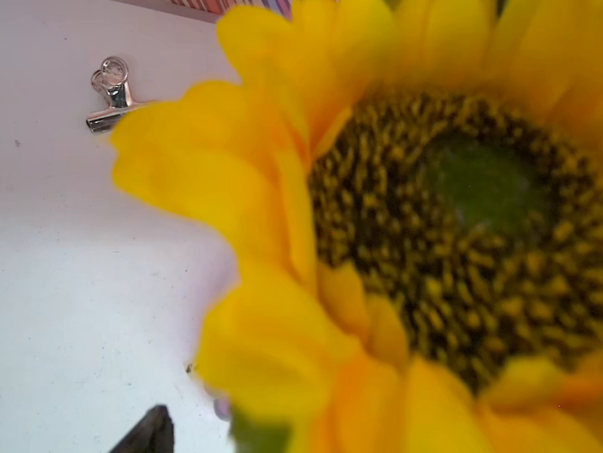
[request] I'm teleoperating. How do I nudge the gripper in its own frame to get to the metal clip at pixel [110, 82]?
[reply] 182 mm left, 39 mm up and 285 mm forward, relative to the hand.
